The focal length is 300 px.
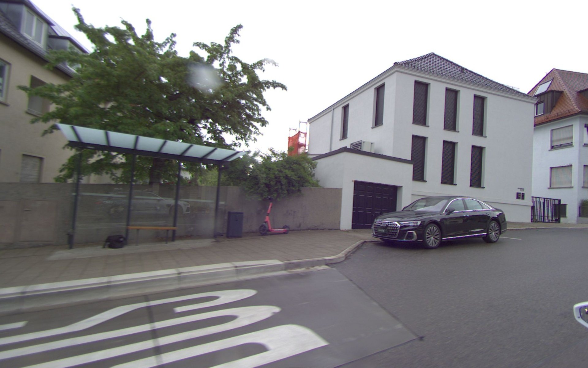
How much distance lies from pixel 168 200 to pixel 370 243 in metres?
6.26

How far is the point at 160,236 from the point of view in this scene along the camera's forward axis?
9.04m

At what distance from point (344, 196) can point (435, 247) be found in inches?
184

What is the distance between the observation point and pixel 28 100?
1285 cm

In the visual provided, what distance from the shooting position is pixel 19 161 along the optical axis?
11704 millimetres

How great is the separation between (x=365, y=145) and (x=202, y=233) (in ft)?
33.8

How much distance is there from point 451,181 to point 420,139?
119 inches

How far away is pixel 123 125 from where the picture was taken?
8660 mm

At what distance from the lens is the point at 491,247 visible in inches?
332

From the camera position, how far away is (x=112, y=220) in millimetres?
8477

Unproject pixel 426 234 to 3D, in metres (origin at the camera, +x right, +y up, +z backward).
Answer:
(3.74, -1.34, -8.65)

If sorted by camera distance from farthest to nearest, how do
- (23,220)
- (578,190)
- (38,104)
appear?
(578,190) → (38,104) → (23,220)

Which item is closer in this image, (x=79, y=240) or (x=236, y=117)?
(x=79, y=240)

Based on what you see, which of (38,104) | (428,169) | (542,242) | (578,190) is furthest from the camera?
(578,190)

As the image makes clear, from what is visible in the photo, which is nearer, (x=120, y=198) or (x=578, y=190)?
(x=120, y=198)

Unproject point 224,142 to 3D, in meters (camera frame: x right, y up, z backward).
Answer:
(-2.60, 1.52, -10.97)

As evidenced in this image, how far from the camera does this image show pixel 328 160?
13880 millimetres

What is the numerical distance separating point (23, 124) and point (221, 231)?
9.12m

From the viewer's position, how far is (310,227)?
38.5ft

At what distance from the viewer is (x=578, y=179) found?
22567mm

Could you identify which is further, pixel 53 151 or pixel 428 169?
pixel 428 169

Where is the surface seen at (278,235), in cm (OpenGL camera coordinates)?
(-57, -150, -963)

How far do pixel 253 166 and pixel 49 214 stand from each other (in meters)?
5.83
